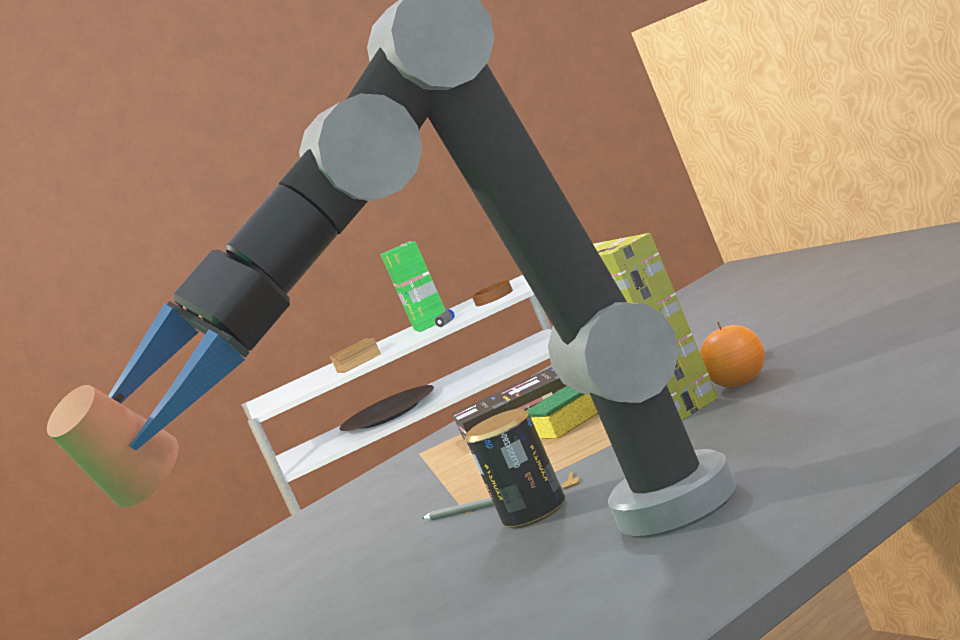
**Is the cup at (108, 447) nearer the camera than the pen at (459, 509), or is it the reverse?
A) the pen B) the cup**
B)

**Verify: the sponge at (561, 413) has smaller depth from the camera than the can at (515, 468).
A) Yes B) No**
B)

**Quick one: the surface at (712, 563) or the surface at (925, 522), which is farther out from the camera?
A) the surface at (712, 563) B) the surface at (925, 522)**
B)

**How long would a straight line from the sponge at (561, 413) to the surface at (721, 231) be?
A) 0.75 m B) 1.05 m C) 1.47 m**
A)

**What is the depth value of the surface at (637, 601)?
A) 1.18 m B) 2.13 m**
A)

